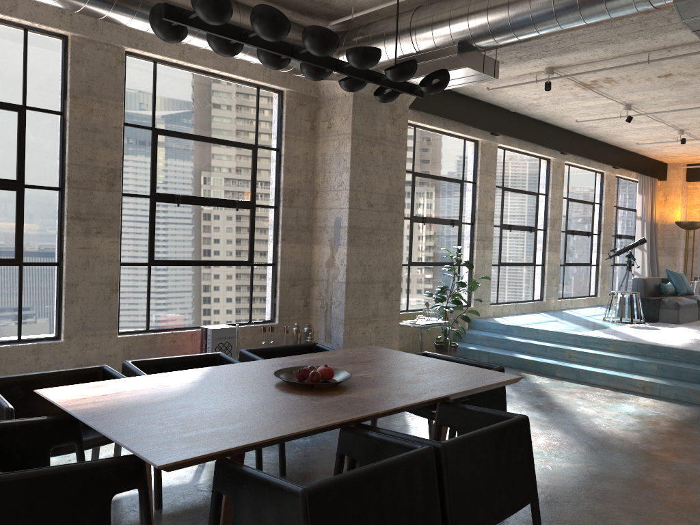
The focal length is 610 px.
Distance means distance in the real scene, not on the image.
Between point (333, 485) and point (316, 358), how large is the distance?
2.01 m

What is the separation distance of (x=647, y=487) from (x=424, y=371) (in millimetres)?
1731

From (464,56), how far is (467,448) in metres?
3.56

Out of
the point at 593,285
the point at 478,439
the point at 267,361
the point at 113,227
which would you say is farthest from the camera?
the point at 593,285

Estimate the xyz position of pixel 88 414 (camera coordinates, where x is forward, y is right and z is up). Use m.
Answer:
(2.61, -1.13, -0.66)

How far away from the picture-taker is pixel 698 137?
1082 cm

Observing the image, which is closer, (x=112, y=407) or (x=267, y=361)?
(x=112, y=407)

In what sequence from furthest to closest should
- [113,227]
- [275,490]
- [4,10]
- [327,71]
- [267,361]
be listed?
[113,227]
[4,10]
[267,361]
[327,71]
[275,490]

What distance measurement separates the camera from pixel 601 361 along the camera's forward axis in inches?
289

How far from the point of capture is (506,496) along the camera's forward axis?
8.95 feet

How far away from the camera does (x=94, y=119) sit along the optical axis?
5147mm

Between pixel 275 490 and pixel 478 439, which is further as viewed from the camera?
pixel 478 439

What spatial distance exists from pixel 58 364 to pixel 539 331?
5989 mm

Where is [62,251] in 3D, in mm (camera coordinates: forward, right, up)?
(5064, -2401, 89)

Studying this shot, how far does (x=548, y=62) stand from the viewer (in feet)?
22.5

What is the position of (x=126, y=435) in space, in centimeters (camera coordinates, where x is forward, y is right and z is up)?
(237, -87, -67)

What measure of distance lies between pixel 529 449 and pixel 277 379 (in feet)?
4.52

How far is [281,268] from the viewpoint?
6.62 metres

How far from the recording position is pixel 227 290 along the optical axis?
624cm

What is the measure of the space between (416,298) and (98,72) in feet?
16.2

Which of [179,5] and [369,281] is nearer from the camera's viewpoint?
[179,5]

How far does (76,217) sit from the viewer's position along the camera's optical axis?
16.7ft

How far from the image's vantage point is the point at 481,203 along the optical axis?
30.3 feet
